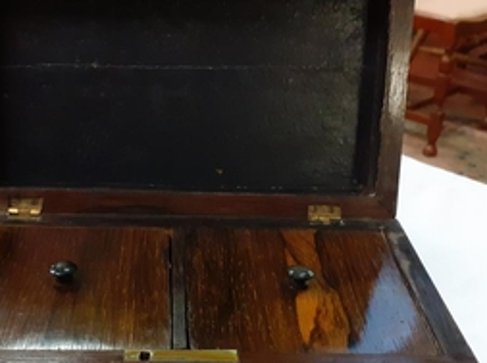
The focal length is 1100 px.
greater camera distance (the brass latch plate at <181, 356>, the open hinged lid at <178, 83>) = open hinged lid
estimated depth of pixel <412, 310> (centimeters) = 45.2
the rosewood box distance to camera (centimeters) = 49.2
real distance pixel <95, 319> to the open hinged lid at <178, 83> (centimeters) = 13.6
